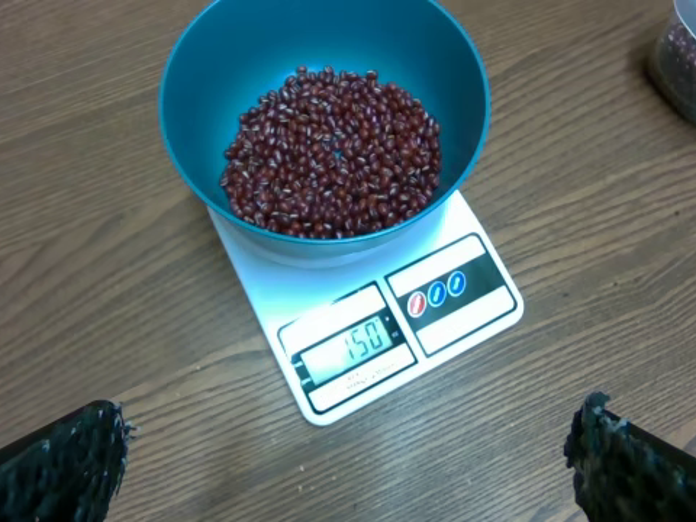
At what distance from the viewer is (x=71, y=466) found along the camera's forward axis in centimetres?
8.0

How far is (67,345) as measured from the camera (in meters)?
0.30

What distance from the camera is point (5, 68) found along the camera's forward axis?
0.37 meters

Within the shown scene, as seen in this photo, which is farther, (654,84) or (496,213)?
(654,84)

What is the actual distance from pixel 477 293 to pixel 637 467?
0.22 m

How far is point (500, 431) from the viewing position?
0.29m

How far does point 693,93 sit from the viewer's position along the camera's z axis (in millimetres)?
332

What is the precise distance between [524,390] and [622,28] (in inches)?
12.56

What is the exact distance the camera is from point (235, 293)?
1.025 feet

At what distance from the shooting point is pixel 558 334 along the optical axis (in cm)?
30.6

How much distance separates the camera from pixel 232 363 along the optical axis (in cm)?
29.7

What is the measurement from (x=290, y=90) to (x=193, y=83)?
68mm

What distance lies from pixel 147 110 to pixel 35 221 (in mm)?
112

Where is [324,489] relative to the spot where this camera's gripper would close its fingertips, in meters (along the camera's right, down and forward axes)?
(-0.014, 0.100, 0.179)

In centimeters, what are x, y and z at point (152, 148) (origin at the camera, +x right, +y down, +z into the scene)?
(-14.4, -8.3, 34.9)

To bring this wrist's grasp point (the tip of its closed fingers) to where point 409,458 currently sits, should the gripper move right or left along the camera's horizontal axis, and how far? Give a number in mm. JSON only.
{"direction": "right", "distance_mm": 37}

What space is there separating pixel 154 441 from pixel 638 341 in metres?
0.31

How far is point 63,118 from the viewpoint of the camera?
0.36 m

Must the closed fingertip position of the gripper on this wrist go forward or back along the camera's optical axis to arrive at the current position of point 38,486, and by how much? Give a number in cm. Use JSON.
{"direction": "back", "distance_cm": 2.3}

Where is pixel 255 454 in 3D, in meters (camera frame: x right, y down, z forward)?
(-0.055, 0.115, 0.280)

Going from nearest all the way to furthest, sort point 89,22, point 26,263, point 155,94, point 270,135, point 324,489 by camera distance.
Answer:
1. point 324,489
2. point 270,135
3. point 26,263
4. point 155,94
5. point 89,22

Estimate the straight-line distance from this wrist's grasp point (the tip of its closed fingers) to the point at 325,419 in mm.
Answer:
188

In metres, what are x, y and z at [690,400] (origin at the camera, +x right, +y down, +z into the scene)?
(0.218, 0.089, 0.293)

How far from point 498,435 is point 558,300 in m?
0.10

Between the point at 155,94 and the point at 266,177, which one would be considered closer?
the point at 266,177

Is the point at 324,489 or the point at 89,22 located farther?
the point at 89,22

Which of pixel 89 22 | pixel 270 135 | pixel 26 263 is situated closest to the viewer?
pixel 270 135
